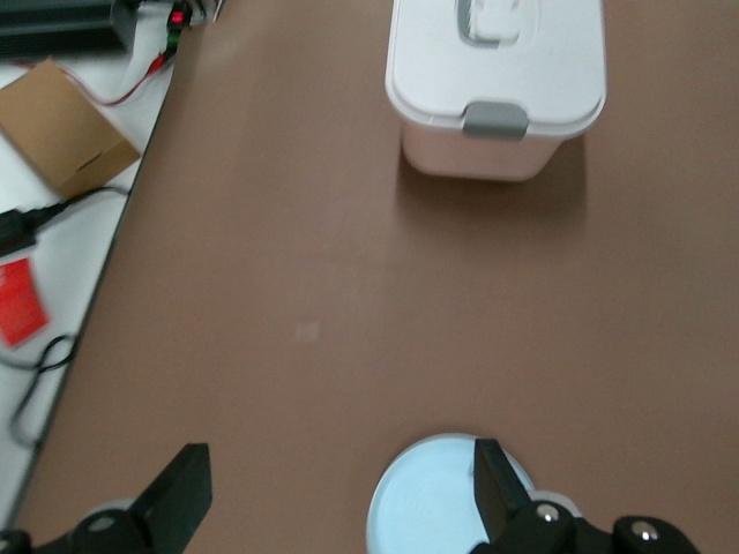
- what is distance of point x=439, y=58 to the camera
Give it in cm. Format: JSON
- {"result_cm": 48.9}
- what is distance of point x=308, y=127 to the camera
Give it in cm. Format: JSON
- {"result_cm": 65.3}
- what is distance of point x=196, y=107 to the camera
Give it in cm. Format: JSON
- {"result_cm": 67.2}
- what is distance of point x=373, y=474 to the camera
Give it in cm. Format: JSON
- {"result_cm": 50.1}
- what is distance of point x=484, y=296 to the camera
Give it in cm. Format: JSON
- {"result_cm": 56.2}
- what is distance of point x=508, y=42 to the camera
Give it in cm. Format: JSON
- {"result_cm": 49.7}
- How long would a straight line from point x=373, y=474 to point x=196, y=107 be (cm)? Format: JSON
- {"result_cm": 57.5}
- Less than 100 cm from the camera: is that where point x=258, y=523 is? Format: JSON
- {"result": true}
